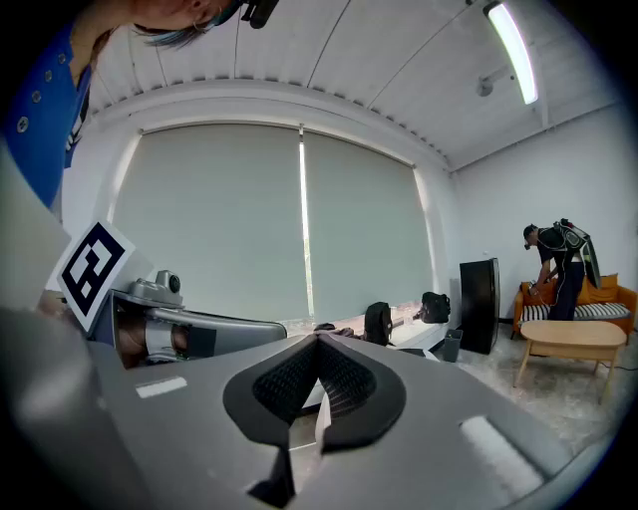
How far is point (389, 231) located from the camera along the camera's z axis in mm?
1517

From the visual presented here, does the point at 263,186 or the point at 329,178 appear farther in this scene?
the point at 329,178

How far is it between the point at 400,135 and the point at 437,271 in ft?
6.130

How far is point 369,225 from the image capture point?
142.4 centimetres

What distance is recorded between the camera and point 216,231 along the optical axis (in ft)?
3.154

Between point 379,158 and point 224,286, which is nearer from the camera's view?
point 224,286

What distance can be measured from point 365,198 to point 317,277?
94.8 centimetres

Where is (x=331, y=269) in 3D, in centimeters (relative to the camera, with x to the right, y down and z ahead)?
(12.0, 8.6, 123.6)

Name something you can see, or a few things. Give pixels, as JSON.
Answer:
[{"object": "person", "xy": [560, 262]}]

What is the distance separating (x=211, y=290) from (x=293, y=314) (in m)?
0.618

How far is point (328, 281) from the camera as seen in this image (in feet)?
3.994

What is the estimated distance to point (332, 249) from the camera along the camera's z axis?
125.7 cm

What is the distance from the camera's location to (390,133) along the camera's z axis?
146.9 cm

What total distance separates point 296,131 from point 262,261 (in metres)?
1.343

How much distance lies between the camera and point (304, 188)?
1.225 metres

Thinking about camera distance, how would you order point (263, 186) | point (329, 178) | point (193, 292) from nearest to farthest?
1. point (193, 292)
2. point (263, 186)
3. point (329, 178)

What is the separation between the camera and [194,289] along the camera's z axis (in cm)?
87.4

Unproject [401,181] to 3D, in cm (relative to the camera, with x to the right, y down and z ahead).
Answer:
(111.9, -102.9, 172.0)
